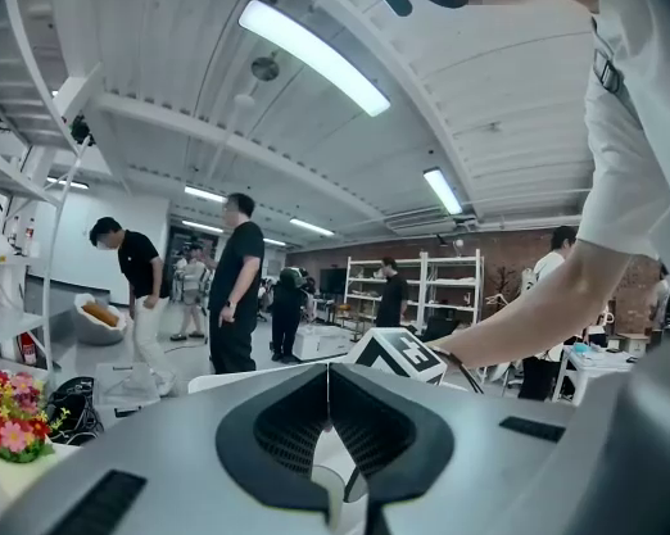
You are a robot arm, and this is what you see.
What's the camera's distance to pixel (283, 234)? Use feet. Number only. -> 16.5
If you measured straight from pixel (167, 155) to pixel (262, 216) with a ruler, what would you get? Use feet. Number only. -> 8.1
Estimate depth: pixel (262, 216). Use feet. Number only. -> 14.9
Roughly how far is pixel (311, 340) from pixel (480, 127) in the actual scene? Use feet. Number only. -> 11.4
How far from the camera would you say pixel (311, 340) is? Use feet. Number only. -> 9.1
